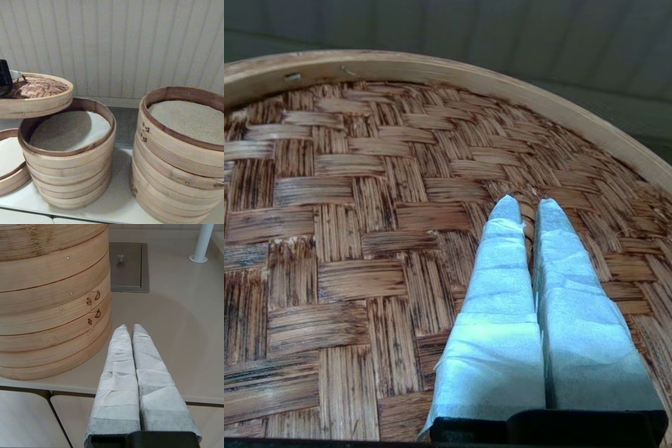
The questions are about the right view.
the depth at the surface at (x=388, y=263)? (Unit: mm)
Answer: Approximately 148 mm.
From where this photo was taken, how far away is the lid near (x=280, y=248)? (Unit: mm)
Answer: Approximately 147 mm.
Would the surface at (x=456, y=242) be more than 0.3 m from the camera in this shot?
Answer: No.
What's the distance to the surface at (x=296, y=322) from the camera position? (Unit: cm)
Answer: Approximately 13.1 cm.
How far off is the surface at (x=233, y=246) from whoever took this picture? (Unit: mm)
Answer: Approximately 146 mm.
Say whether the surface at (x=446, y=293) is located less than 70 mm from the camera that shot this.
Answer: No.
